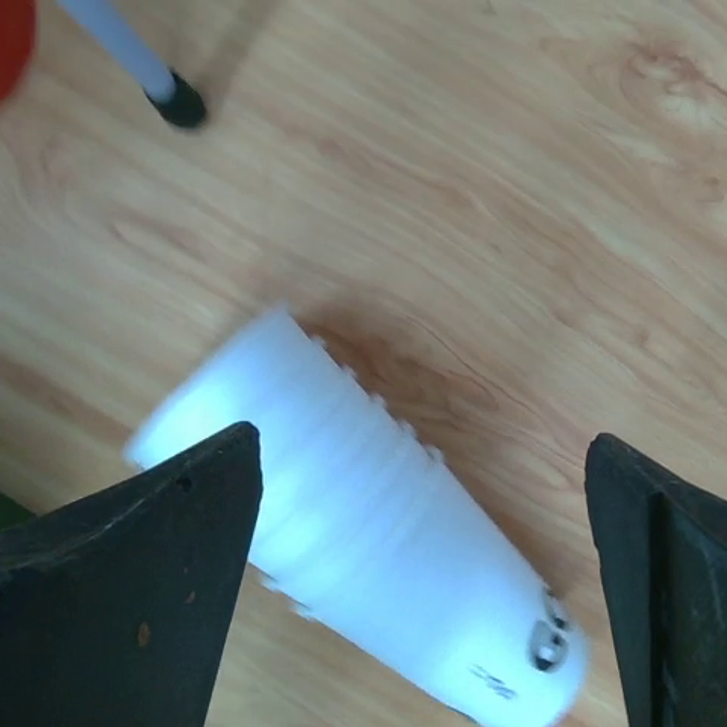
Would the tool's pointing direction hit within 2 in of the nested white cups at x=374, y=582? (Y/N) N.
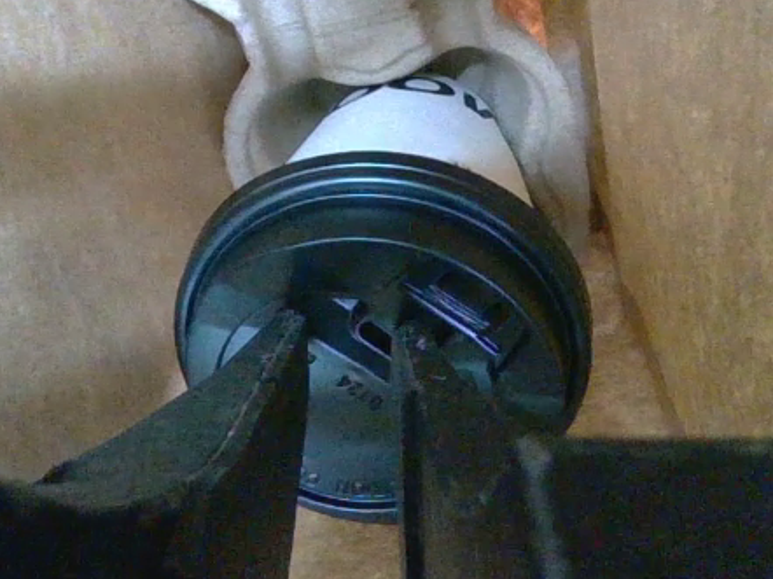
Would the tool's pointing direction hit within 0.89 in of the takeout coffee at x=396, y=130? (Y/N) Y.
